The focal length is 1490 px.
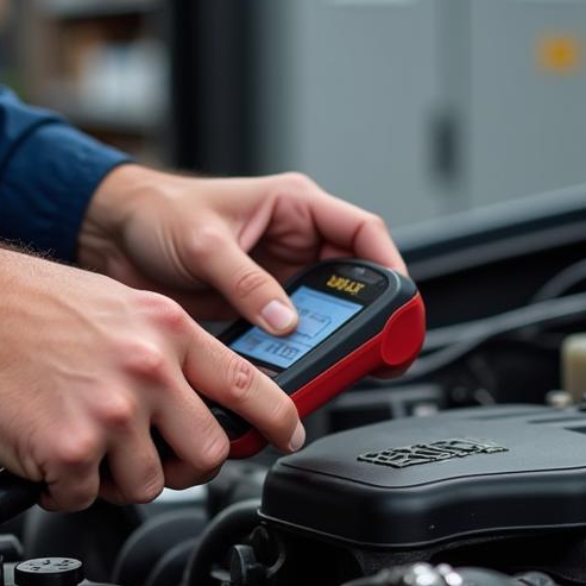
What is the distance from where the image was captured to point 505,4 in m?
3.78

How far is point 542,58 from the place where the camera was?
3.82 meters

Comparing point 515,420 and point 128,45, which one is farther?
point 128,45

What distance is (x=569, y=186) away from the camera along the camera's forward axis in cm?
392

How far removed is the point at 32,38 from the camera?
20.6 feet

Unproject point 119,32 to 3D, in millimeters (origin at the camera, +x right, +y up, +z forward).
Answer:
(-686, 1028, 5918)

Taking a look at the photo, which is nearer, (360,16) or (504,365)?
(504,365)

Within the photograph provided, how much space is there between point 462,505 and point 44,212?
48 cm

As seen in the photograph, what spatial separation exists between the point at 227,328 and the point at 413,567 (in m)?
0.33

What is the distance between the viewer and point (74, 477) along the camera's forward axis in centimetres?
65

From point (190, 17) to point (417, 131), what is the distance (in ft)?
2.20

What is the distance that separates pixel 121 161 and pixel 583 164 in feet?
9.98

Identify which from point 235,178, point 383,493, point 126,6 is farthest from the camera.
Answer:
point 126,6

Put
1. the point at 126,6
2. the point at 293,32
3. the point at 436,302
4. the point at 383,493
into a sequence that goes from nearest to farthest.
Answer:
the point at 383,493, the point at 436,302, the point at 293,32, the point at 126,6

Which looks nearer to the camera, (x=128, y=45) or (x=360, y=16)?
(x=360, y=16)

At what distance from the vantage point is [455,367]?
3.57 ft

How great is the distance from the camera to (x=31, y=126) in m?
1.07

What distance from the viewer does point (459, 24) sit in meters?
3.72

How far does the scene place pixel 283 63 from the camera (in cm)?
347

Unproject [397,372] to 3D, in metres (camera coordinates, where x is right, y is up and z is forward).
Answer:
(0.06, -0.05, 0.86)

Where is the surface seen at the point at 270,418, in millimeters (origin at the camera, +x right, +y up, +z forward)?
(-11, -61, 722)

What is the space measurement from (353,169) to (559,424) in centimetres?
284

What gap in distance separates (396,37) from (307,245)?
2.70 metres
